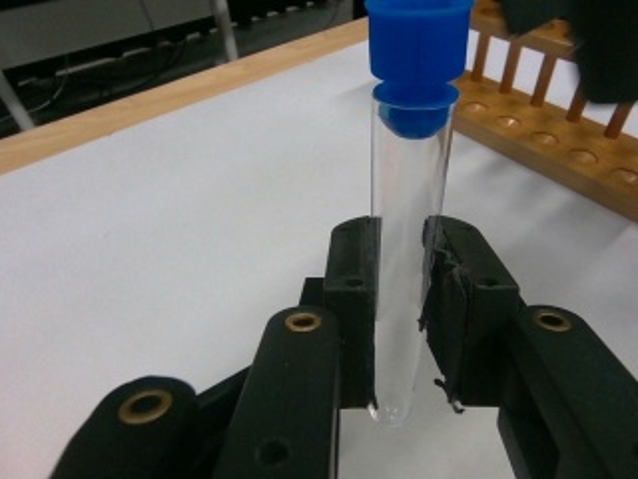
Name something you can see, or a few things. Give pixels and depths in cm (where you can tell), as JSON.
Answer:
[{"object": "clear test tube", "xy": [407, 248]}, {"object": "blue cap", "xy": [417, 46], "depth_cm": 5.5}, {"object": "white table", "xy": [138, 260], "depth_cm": 26.0}]

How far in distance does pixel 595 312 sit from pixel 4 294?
314 millimetres

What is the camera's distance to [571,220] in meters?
0.255

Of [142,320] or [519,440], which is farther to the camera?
[142,320]

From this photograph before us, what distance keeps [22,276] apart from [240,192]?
131 millimetres

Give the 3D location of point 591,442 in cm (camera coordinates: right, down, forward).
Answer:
(3.0, 2.2, 4.5)

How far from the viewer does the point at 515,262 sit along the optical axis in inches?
9.27

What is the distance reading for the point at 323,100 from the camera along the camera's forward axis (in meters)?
0.380

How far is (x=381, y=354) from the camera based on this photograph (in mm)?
92

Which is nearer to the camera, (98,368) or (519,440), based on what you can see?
(519,440)

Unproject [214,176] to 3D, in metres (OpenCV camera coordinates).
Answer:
(-0.072, -0.044, 0.313)

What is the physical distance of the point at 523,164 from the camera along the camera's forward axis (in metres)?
0.296

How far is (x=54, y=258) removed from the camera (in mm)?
267

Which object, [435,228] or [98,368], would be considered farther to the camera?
[98,368]

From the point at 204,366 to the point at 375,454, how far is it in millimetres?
88

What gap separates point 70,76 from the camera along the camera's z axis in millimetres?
1894

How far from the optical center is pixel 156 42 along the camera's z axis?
2024 millimetres

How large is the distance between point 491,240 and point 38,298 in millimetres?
254
